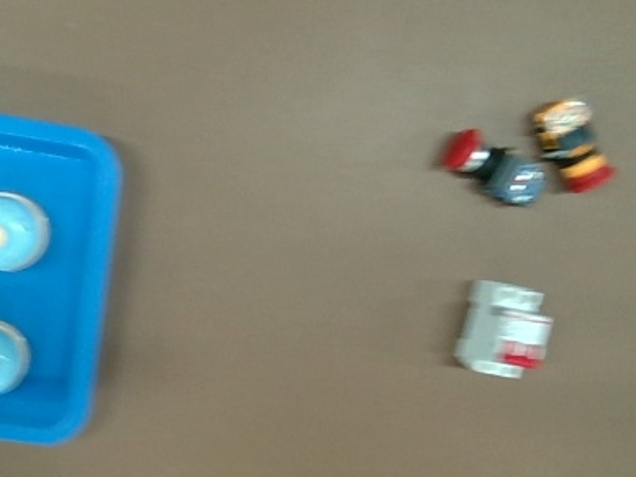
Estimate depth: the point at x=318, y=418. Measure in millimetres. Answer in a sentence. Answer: It's about 577mm away.
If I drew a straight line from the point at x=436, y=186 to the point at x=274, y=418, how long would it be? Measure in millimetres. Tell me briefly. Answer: Approximately 253mm.
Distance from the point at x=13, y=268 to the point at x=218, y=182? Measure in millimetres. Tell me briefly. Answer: Estimated: 181mm.
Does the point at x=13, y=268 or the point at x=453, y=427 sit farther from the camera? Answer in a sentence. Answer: The point at x=453, y=427 is the farther one.
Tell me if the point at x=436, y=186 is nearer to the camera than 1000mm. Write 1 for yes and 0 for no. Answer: 1
